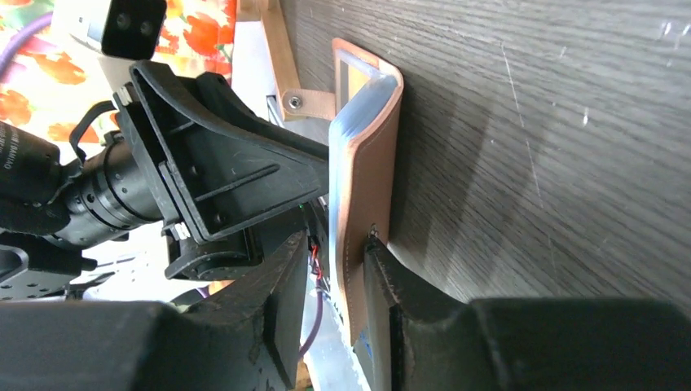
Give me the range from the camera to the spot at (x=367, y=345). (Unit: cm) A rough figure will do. 29 cm
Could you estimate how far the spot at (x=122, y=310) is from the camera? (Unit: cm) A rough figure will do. 3 cm
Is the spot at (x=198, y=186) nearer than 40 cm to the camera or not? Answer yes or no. yes
